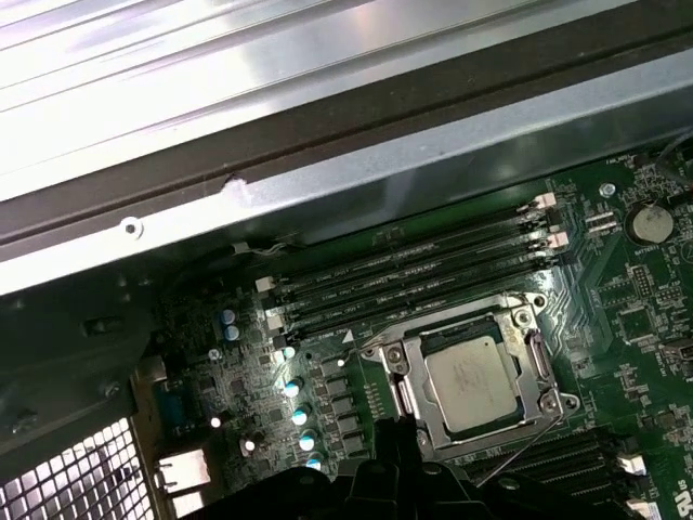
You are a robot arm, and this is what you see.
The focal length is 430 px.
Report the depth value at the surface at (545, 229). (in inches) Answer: 8.5 inches
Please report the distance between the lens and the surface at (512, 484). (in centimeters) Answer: 10.2 centimeters
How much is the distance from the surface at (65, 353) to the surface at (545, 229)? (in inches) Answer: 8.4 inches
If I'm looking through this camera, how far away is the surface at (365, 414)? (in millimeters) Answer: 230 millimeters
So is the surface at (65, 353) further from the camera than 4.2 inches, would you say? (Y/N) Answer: Y
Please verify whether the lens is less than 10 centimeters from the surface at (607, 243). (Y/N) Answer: N
